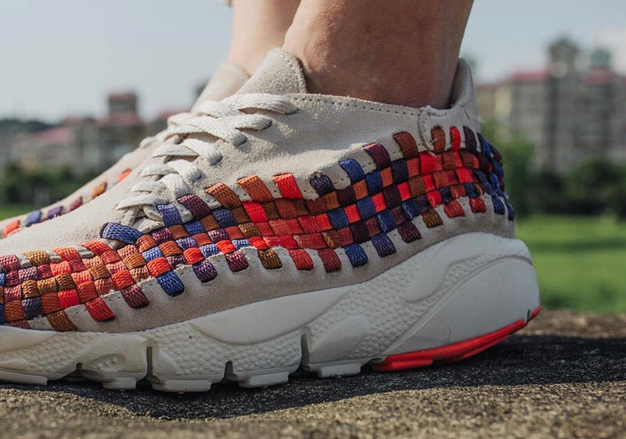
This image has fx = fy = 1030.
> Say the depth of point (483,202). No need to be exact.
456 millimeters.
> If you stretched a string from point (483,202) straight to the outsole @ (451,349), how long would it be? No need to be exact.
67 millimeters.
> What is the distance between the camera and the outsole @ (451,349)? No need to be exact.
440 millimeters.
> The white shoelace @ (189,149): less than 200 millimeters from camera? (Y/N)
N.
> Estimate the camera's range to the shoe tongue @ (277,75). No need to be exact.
439 millimeters.
